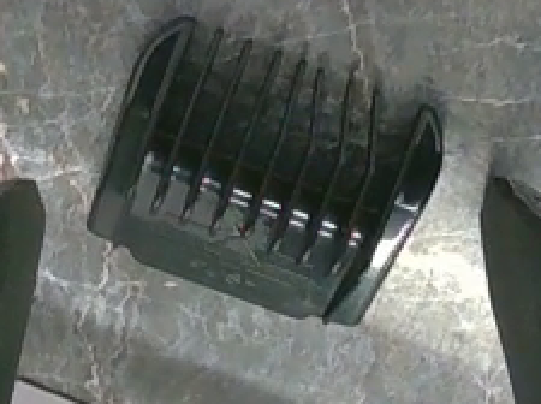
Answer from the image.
Q: Looking at the picture, what's the actual width of the black toothed plastic comb? Roughly is fine.
A: 5 cm
